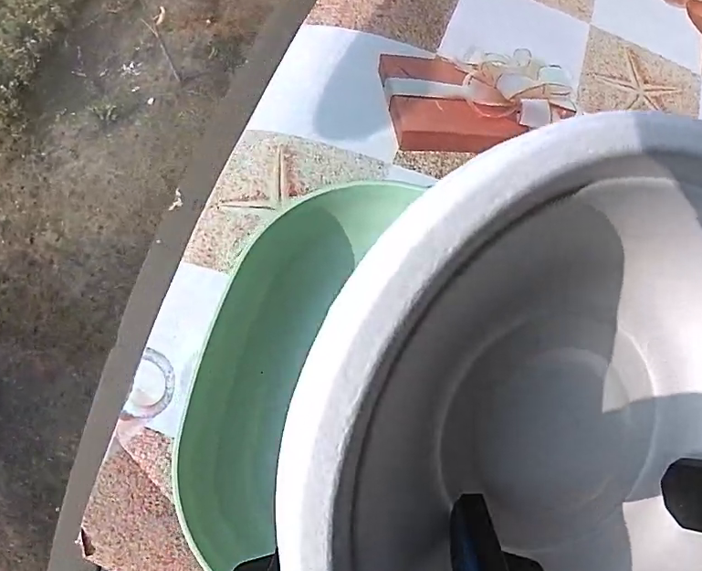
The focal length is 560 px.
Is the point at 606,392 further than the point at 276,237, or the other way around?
the point at 276,237

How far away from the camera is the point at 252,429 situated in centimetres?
16.7

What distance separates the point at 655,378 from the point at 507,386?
1.52 inches

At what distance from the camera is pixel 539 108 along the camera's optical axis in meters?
0.226

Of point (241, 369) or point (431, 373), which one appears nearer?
point (431, 373)

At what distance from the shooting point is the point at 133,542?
0.571 ft

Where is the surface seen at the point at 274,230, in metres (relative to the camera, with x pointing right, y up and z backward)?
(-0.023, 0.017, -0.171)

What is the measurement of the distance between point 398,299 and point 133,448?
14.7 cm

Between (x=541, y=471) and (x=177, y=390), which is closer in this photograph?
(x=541, y=471)

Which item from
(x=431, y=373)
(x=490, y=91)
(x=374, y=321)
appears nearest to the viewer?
(x=374, y=321)

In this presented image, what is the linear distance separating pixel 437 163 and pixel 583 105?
77 millimetres

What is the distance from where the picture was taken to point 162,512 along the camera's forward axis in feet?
0.586

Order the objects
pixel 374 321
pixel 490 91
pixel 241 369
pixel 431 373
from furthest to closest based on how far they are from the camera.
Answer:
pixel 490 91 > pixel 241 369 > pixel 431 373 > pixel 374 321

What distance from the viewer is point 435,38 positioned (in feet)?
0.767

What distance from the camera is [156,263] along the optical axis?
2.073 feet

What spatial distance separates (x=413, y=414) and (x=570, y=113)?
175 mm

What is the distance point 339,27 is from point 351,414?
20.8cm

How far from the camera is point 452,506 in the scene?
114mm

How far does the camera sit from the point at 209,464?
5.94 inches

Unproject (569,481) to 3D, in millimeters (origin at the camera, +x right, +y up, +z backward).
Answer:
(51, -45, -118)

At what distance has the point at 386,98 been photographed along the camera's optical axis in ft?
0.734

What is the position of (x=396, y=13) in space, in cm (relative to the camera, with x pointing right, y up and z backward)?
(1.9, 12.6, -23.7)

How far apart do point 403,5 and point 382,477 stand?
8.53 inches
